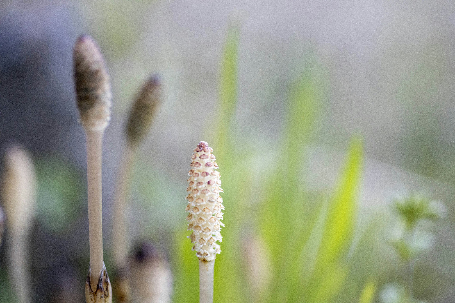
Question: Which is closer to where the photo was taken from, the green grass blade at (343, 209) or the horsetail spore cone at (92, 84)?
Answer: The horsetail spore cone

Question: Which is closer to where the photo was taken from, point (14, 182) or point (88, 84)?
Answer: Point (88, 84)

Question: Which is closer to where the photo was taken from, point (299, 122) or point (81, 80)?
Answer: Point (81, 80)

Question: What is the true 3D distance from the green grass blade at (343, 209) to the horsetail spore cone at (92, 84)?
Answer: Around 14.4 cm

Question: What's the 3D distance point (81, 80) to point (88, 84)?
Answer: Around 0.2 cm

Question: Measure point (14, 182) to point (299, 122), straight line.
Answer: Around 13.3 cm

